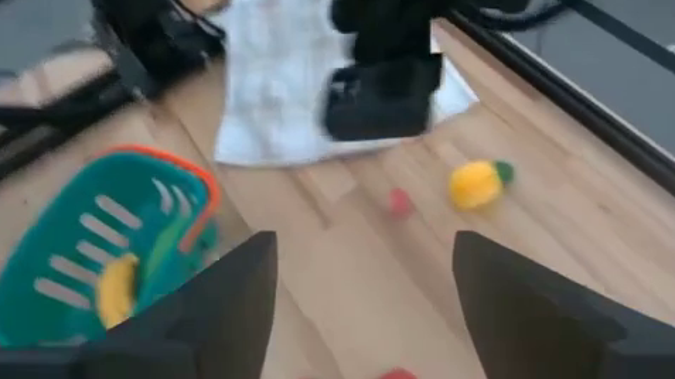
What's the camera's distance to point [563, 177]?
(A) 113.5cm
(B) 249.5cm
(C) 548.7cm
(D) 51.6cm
D
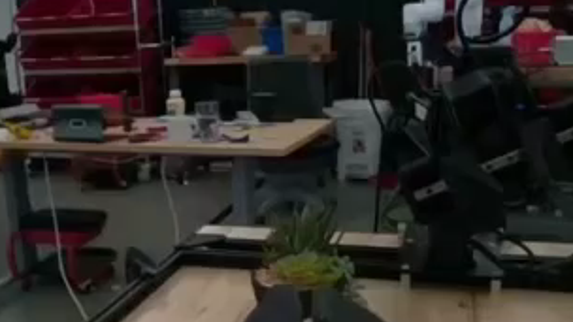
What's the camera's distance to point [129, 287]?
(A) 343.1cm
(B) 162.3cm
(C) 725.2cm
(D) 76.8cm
D
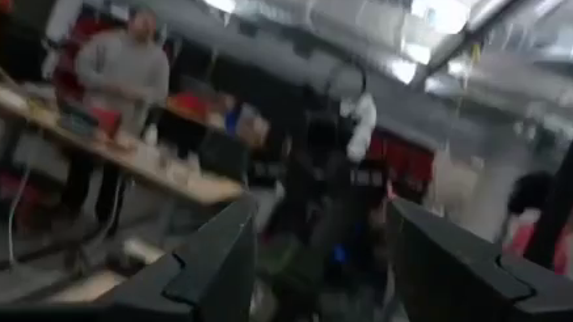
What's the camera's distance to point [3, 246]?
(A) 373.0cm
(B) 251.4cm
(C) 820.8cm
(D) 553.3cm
B
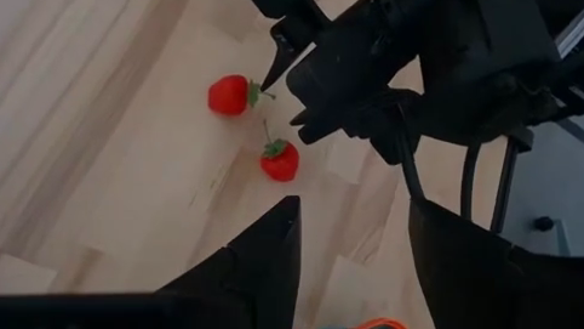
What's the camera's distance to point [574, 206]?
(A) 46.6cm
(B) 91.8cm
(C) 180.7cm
C
